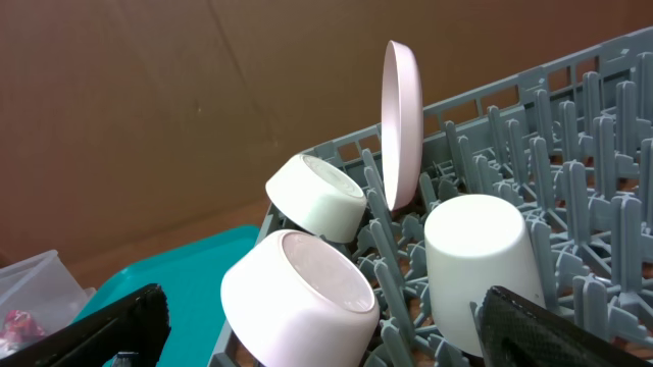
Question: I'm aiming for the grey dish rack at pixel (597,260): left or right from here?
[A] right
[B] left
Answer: [A]

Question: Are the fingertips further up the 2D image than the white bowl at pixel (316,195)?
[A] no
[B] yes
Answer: [A]

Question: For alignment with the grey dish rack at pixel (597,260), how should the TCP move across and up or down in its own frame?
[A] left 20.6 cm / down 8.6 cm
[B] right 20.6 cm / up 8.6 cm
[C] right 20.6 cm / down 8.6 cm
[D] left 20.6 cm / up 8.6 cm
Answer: [C]

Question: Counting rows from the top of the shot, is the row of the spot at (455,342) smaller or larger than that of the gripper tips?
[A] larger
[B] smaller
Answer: [A]

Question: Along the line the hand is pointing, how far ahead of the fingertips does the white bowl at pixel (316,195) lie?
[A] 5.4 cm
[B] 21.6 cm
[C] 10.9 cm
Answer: [B]

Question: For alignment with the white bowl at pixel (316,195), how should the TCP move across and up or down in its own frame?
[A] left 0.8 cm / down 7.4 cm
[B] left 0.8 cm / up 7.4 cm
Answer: [A]

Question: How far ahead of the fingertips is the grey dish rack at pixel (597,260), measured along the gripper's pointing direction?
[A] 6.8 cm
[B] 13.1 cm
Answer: [B]

